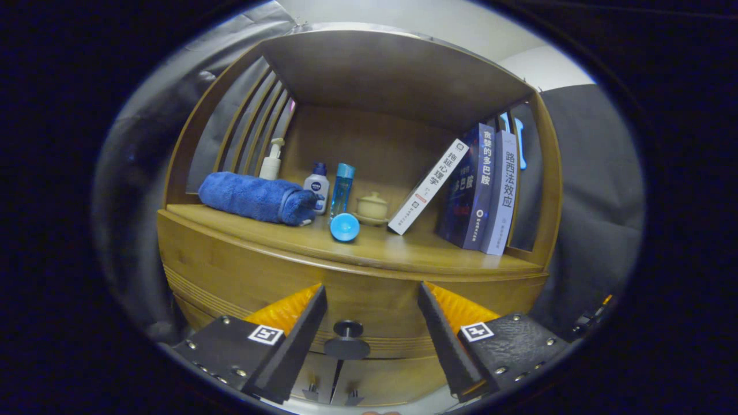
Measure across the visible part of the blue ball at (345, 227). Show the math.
Real size ≈ 3.4 cm
Endpoints: (330, 227), (360, 227)
Apparent size = 360 − 330 = 30 px
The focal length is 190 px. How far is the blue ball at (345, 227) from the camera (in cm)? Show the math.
Distance = focal length × real size / apparent size = 190 × 3.4 / 30 = 21.5 cm
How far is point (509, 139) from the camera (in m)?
0.25
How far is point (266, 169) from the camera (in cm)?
38.0
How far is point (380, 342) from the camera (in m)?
0.15
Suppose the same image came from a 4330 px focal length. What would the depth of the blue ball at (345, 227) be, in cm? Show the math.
Distance = focal length × real size / apparent size = 4330 × 3.4 / 30 = 490.7 cm
